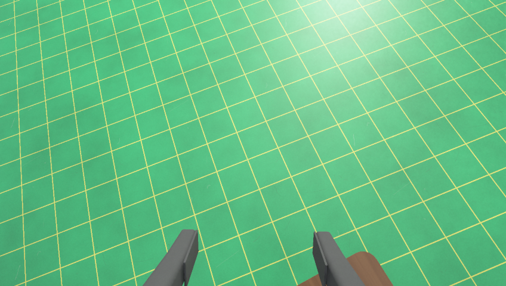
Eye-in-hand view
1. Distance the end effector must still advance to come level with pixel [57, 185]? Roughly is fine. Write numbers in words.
Eleven centimetres.
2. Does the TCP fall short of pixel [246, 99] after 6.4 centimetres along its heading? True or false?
True.
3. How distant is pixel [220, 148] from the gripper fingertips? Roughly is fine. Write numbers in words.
Thirteen centimetres.
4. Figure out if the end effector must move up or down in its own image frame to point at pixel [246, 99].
Up.
